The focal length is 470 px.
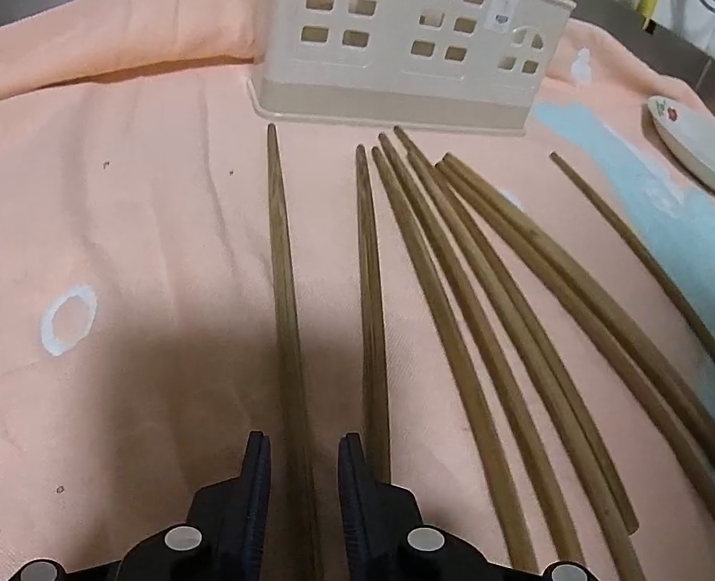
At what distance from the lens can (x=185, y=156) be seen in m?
0.213

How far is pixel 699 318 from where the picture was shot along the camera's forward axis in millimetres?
220

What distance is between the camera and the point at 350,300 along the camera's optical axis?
173 mm

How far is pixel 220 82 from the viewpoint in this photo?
10.76 inches

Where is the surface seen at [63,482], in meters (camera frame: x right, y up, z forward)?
(-0.081, -0.053, 0.105)

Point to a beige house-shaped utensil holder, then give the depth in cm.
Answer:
(407, 8), 22.1 cm

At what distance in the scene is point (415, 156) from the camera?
9.79 inches

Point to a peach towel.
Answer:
(69, 198)

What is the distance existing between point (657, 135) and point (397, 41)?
346mm

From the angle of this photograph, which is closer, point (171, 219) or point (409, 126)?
point (171, 219)

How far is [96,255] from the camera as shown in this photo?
6.32 inches

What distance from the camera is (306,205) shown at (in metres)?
0.205

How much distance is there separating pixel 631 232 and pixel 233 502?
0.898 ft

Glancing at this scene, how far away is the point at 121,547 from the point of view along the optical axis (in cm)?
9.9

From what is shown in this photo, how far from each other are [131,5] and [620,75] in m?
0.483

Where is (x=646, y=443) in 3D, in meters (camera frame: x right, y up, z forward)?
(0.119, -0.058, 0.159)

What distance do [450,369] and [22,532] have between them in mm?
146

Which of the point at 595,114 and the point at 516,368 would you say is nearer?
the point at 516,368
